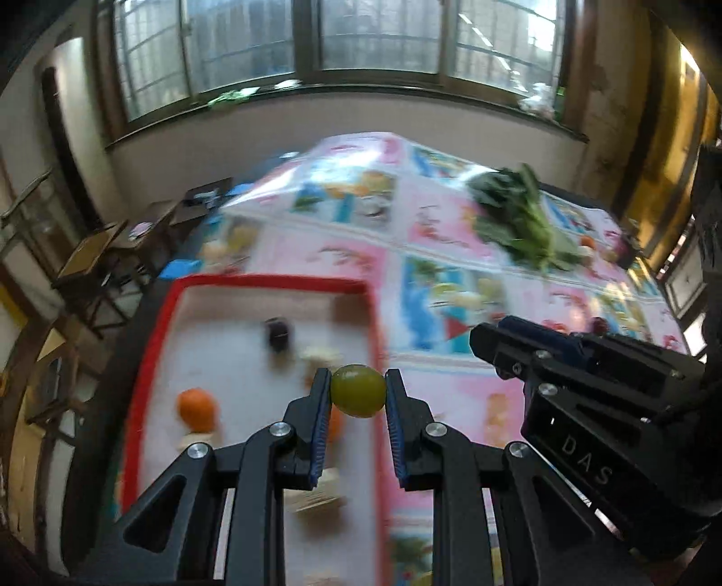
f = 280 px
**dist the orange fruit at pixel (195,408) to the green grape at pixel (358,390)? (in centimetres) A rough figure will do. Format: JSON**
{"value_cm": 14}

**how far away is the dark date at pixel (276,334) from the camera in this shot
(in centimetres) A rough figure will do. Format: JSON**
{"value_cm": 21}

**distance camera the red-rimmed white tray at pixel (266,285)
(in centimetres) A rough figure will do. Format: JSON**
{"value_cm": 25}

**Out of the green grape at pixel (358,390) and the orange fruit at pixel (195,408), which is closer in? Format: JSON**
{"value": "green grape"}

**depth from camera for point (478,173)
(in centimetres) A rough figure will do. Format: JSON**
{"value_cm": 42}

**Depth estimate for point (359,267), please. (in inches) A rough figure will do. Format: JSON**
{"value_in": 11}

